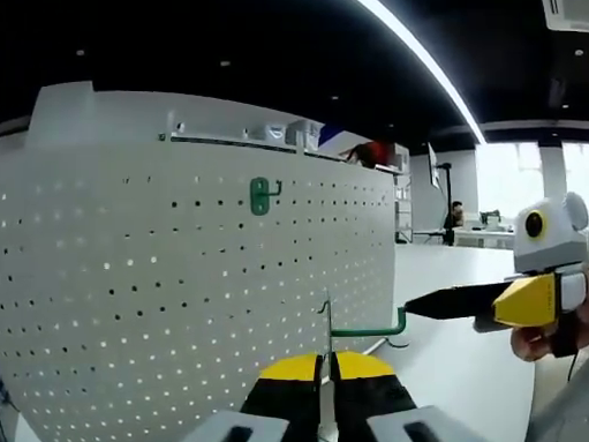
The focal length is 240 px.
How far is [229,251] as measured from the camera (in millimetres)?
265

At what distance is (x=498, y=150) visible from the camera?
12.708ft

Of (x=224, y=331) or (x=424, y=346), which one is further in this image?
(x=424, y=346)

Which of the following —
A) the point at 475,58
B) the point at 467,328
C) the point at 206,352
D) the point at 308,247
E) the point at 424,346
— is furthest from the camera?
the point at 475,58

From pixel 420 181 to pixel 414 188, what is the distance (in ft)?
0.704

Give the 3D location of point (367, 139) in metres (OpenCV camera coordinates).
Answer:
(1.420, -1.669, 4.569)

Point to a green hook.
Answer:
(363, 332)

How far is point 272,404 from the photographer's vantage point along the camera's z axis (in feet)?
0.194

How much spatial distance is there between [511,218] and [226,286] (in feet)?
18.856

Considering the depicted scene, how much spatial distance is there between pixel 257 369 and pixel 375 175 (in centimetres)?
38.6

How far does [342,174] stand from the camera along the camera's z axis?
0.381 meters

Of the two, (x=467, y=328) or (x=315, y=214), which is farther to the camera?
(x=467, y=328)

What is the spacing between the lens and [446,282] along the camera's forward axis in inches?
32.83

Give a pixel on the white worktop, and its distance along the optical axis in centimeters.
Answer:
[458,361], 33.7 centimeters

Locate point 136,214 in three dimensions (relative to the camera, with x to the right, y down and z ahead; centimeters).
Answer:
(-15.4, -0.9, 20.1)

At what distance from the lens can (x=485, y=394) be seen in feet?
0.733

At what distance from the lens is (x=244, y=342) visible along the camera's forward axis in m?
0.272

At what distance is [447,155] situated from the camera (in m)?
4.801

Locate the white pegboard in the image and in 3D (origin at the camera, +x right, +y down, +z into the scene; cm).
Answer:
(181,304), at (-12.2, 8.4, 22.8)

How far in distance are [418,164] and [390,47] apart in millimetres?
3423
